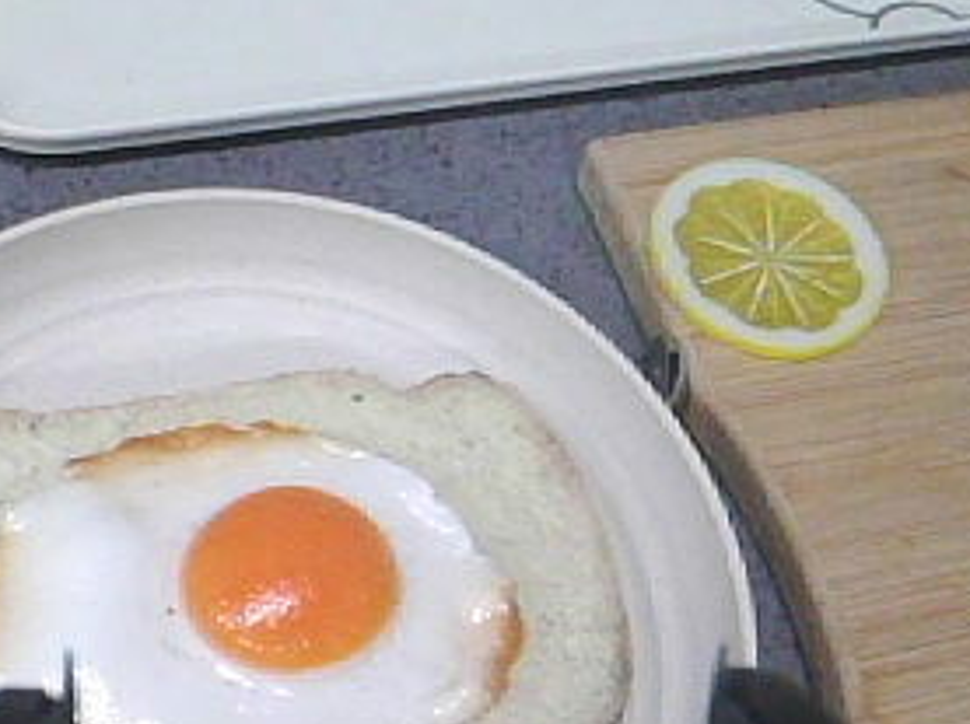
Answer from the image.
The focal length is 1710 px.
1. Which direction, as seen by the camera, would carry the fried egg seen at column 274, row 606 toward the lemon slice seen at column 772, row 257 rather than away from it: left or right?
Right
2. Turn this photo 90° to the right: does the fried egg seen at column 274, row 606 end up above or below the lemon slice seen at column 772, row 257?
Above
